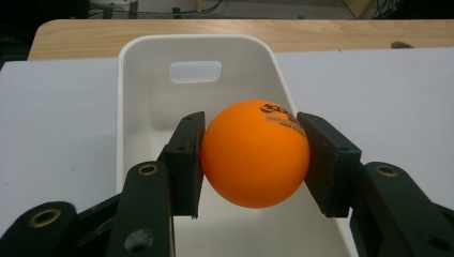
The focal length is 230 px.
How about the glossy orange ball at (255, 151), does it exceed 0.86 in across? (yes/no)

yes

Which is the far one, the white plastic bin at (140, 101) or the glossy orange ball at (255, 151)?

the white plastic bin

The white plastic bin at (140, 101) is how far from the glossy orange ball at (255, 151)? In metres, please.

0.129 m

